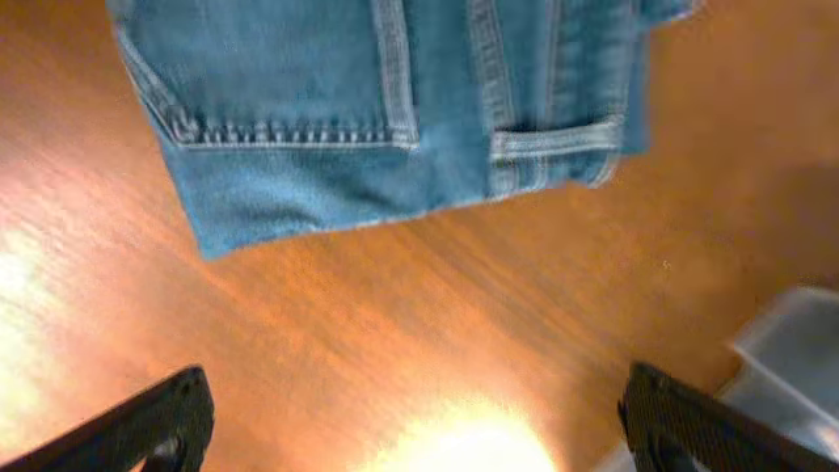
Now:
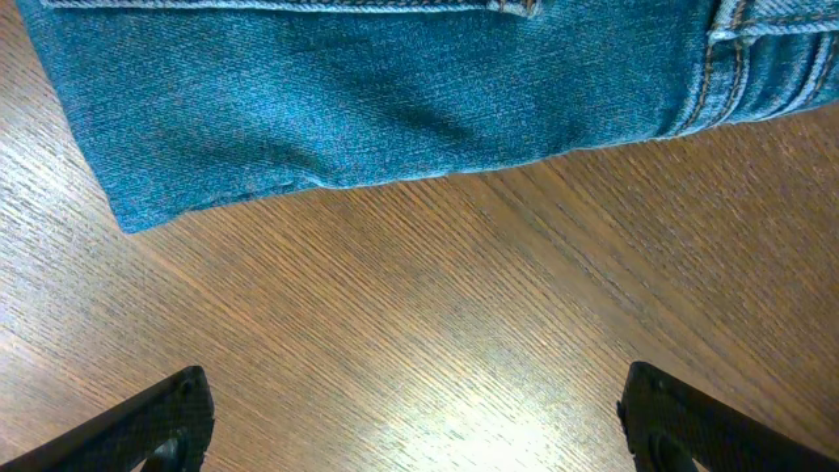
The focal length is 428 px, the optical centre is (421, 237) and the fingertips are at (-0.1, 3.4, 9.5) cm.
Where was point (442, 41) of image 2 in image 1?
[373, 158]
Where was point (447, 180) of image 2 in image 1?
[386, 226]
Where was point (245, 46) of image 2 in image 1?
[277, 164]
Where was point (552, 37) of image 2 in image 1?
[424, 157]
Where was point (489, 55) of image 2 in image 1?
[395, 165]
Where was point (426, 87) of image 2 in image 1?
[367, 180]
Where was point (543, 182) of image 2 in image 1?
[440, 225]
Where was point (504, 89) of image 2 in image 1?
[404, 180]
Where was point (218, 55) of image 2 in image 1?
[264, 168]
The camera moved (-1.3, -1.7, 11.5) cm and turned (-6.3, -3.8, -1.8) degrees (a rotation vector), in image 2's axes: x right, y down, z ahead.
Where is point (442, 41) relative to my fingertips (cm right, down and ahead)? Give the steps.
Match in image 1: (373, 158)
Lens distortion: small
Corrected for the turn = (373, 158) rotated by (6.3, 3.8, 1.8) degrees = (404, 108)
Shift in y = 108 − 41 = 67 px
Pixels from centre = 108 − 237 = -129 px
Depth = (focal length × move down − pixels from centre × move ahead) / shift = (428 × (-1.7) − (-129) × 11.5) / 67 = (-727.6 − (-1483.5)) / 67 = 755.9 / 67 = 11.3 cm
Right of the camera = (x − centre x) × depth / focal length = (442 − 421) × 11.3 / 428 = 0.6 cm
Down from the camera = (y − centre y) × depth / focal length = (41 − 237) × 11.3 / 428 = -5.2 cm
Offset = (right, down, depth) − fingertips = (0.6, -5.2, 11.3) − (-0.1, 3.4, 9.5) = (0.7, -8.6, 1.8) cm
Would the fingertips close on that exact spot? no
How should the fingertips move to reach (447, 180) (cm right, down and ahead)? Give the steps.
Match in image 1: (386, 226)
Lens distortion: small
Corrected for the turn = (386, 226) rotated by (6.3, 3.8, 1.8) degrees = (415, 178)
Shift in x = 415 − 447 = -32 px
Pixels from centre = 415 − 421 = -6 px
Depth = (focal length × move right − pixels from centre × move ahead) / shift = (428 × (-1.3) − (-6) × 11.5) / (-32) = (-556.4 − (-69)) / (-32) = -487.4 / (-32) = 15.2 cm
Right of the camera = (x − centre x) × depth / focal length = (447 − 421) × 15.2 / 428 = 0.9 cm
Down from the camera = (y − centre y) × depth / focal length = (180 − 237) × 15.2 / 428 = -2.0 cm
Offset = (right, down, depth) − fingertips = (0.9, -2.0, 15.2) − (-0.1, 3.4, 9.5) = (1.0, -5.4, 5.7) cm
Would the fingertips close on that exact spot? no
